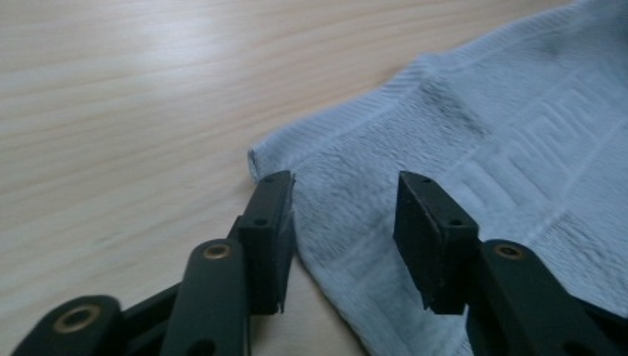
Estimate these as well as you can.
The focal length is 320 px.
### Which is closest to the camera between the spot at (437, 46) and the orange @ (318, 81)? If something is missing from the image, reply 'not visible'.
not visible

### Let me check the distance from the towel @ (480, 126) to the spot at (24, 135). (Unit: millimeters)
If something is missing from the image, reply 'not visible'.
Close to 193 millimeters.

